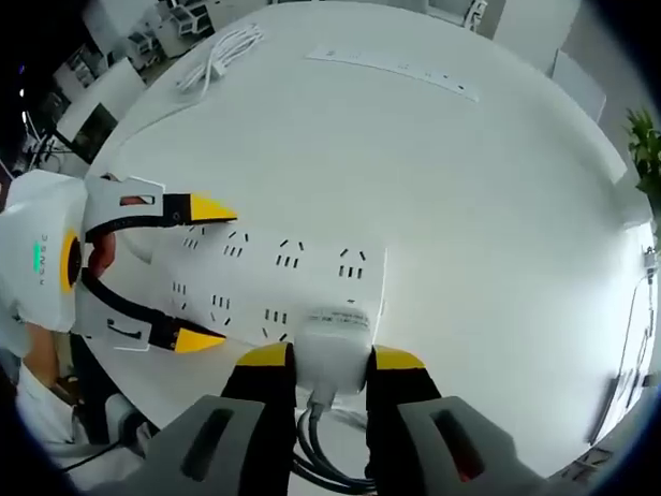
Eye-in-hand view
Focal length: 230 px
1. Judging by depth only, is pixel 325,268 nearer to the viewer than pixel 320,326? (yes/no)
no
2. How much further away from here is pixel 339,190 than pixel 222,311?
about 4.7 centimetres
3. Say the depth of pixel 381,195.
about 20.5 centimetres
